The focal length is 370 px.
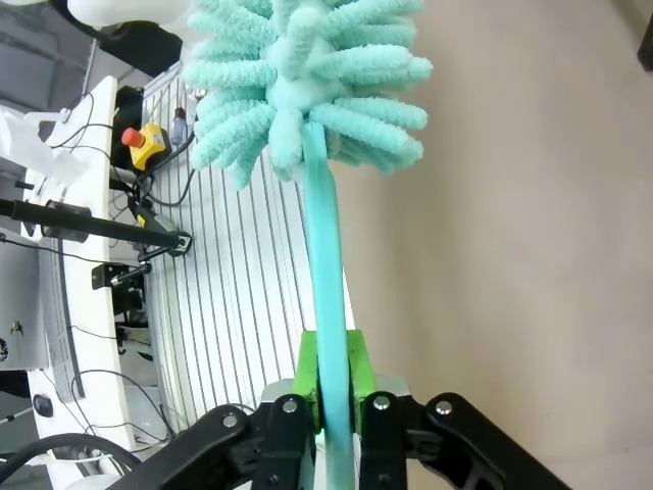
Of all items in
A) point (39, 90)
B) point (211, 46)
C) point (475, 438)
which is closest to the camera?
point (475, 438)

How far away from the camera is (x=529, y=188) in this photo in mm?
317

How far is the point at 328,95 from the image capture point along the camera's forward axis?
100 millimetres

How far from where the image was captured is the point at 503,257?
12.68 inches

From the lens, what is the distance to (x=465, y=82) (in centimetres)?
35.4

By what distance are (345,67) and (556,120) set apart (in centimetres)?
32.4

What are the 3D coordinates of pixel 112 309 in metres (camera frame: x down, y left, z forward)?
(0.114, 0.424, 0.642)

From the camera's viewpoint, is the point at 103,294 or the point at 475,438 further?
the point at 103,294

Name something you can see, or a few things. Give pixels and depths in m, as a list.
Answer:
- handle (329,306): 0.105 m

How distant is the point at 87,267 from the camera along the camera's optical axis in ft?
2.221

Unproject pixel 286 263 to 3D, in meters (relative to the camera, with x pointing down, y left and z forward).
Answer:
(0.018, 0.064, 0.589)

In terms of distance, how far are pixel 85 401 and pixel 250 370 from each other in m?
0.430

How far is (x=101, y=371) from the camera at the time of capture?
622 millimetres

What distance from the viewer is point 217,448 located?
83 mm

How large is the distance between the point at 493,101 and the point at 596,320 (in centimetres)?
24.3

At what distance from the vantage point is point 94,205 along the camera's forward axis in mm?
692

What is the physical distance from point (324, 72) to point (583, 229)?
313 millimetres
